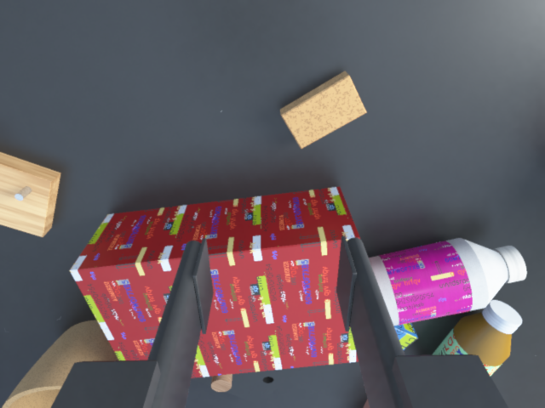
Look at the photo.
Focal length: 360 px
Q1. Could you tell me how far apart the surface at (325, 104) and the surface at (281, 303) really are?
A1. ~6 inches

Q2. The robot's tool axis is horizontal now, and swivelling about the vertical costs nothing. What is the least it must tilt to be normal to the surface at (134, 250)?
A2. ~0°

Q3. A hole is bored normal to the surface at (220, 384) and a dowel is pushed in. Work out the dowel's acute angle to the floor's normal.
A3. ~1°

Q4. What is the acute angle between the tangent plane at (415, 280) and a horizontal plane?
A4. ~53°

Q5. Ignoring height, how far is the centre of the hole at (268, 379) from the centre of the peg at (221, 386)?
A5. ~2 inches

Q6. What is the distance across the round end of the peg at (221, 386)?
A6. ~1 inch

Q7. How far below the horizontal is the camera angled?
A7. ~59°

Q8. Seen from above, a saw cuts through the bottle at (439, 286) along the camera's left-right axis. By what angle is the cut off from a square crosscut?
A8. ~77°

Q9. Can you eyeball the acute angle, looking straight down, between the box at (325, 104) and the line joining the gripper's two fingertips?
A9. ~30°

